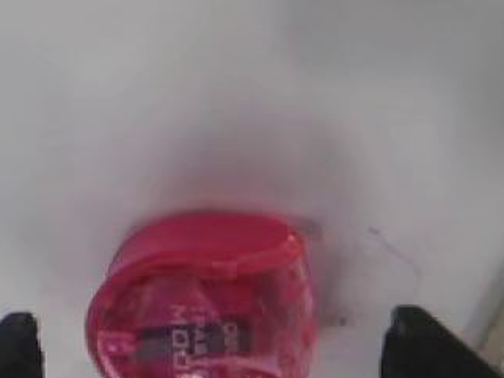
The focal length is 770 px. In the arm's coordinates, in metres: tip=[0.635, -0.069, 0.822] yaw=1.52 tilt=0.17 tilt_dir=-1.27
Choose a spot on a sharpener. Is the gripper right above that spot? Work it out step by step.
Sharpener: pixel (204, 319)
Going straight down, the gripper lands at: (217, 289)
Offset right in the image ≈ -0.002 m
Offset up in the image ≈ -0.005 m
Image right, in the arm's axes = (cos(yaw), sin(yaw)) = (cos(1.52), sin(1.52)) = (0.051, 0.999)
Image up, in the arm's axes = (-sin(yaw), cos(yaw)) = (-0.999, 0.051)
Move = offset right * image right + offset up * image up = -0.002 * (0.051, 0.999) + (-0.005) * (-0.999, 0.051) = (0.005, -0.002) m
Target = tip + move = (0.635, -0.069) + (0.005, -0.002) = (0.640, -0.071) m
Distance to move = sqrt(0.005^2 + (-0.002)^2) = 0.005 m
Lined up (within 0.02 m)? 0.005 < 0.02, so yes
